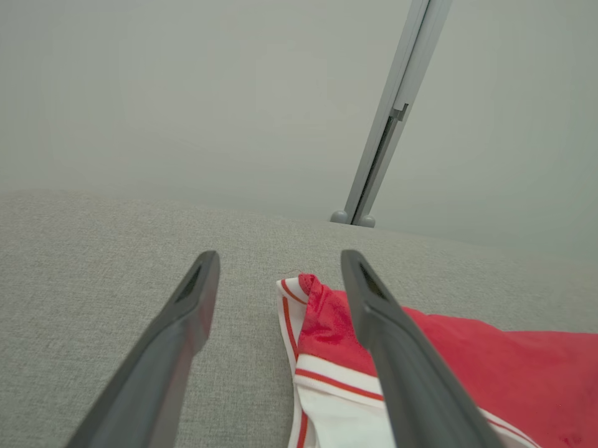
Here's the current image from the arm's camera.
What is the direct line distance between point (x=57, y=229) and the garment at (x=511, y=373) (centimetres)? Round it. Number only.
40
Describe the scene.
A red and white piece of fabric with striped trim lies on a grey, textured surface, partly out of view at the lower right. Two dark, blurry gripper fingers reach in from the bottom of the photo. Behind the surface is a plain pale grey backdrop with a slanted metal post.
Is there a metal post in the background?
Yes, a slanted grey one.
